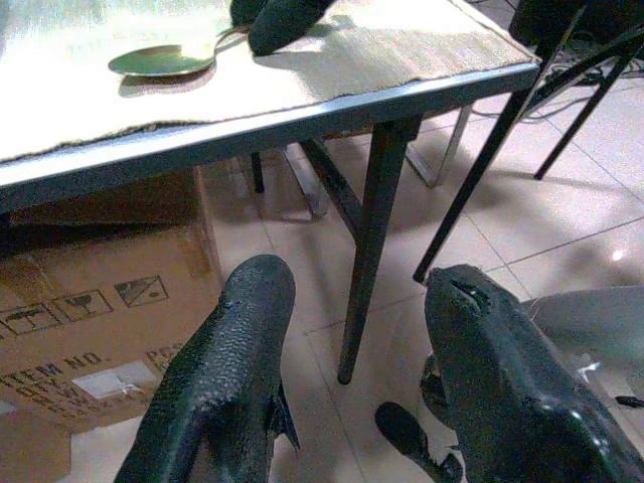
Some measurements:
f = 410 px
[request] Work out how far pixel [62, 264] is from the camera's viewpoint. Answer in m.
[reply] about 0.409 metres
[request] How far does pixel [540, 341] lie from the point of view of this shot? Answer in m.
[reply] about 0.066 metres
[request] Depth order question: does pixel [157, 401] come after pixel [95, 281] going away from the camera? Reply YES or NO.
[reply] NO
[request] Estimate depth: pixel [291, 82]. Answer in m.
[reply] about 0.248 metres
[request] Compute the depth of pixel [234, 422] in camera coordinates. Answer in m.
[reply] about 0.059 metres
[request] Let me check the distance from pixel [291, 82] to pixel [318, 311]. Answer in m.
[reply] about 0.746 metres
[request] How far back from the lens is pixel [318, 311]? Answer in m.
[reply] about 0.950 metres
